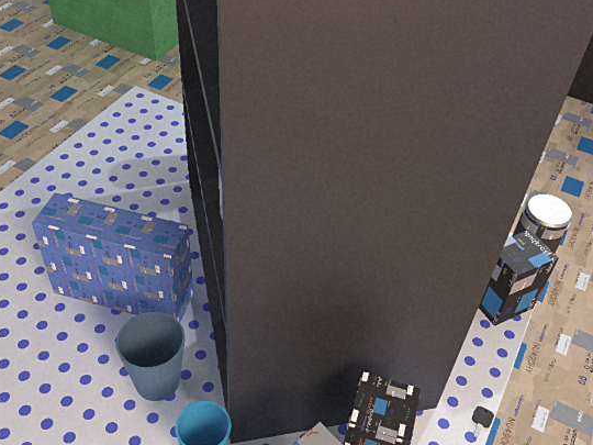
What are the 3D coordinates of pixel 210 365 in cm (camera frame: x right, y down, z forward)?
(-12.5, 20.7, 97.7)

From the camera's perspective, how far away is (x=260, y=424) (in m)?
0.88

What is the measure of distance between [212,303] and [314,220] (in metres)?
0.46

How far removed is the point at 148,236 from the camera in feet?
3.05

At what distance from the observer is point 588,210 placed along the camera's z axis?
238.8 cm

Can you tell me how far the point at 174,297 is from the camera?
0.97 m

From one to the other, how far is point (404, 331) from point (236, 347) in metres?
0.20

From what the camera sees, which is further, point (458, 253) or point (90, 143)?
point (90, 143)

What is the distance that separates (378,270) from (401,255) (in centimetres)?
2.9

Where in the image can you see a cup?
[152,349]

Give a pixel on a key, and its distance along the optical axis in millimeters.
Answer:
(482,419), 940 millimeters

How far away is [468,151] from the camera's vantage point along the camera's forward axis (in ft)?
1.95

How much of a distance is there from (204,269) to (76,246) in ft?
0.70

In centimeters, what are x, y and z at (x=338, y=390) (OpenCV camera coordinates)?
(5.3, 21.2, 85.5)

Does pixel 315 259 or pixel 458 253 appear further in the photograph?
pixel 458 253

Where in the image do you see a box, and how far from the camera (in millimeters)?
[381,424], 730 millimeters

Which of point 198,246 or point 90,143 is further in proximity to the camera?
point 90,143

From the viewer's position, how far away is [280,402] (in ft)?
2.77

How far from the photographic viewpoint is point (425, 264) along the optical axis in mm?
700

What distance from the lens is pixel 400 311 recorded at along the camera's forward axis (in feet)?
2.47
